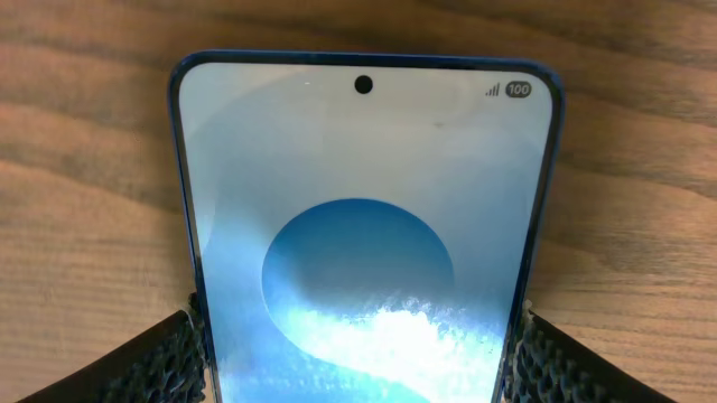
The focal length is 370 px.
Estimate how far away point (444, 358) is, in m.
0.089
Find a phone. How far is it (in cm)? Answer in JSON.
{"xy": [364, 158], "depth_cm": 7.2}
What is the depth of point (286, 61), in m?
0.067
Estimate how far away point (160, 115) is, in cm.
7.9
